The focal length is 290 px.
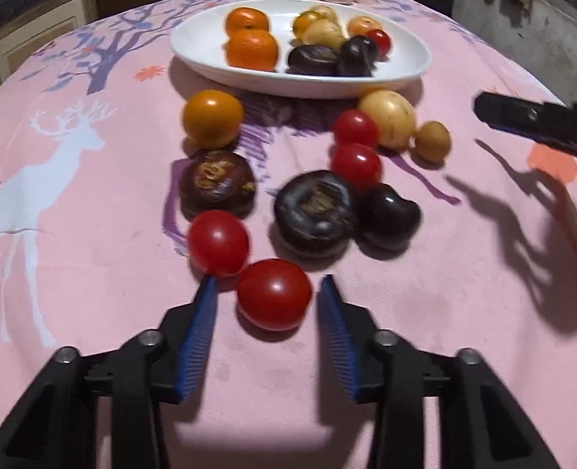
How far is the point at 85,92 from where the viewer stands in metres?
0.225

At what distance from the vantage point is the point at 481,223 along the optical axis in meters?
0.156

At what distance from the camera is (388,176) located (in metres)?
0.174

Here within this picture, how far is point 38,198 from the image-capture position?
143 millimetres

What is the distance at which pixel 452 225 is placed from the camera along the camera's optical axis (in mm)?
155

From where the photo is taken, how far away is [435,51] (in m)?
0.302

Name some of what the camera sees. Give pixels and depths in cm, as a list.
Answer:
- dark plum [390, 215]: 12.9 cm
- red cherry tomato [274, 295]: 10.4 cm
- orange fruit [213, 119]: 15.6 cm
- pale yellow fruit [388, 118]: 16.7 cm

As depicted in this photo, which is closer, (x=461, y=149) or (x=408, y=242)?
(x=408, y=242)

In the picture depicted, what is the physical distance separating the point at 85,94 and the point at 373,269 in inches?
12.15

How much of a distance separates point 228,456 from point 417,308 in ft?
0.351

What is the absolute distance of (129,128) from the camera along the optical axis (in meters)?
0.190

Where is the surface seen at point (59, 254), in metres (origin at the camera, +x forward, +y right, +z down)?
(0.125, -0.126, 0.014)

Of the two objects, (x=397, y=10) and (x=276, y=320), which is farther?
(x=397, y=10)

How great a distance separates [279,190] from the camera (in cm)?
13.7

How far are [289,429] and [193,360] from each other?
0.053 m

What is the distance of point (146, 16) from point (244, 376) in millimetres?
573

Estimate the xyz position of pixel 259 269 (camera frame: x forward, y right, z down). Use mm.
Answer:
(110, -11, 13)
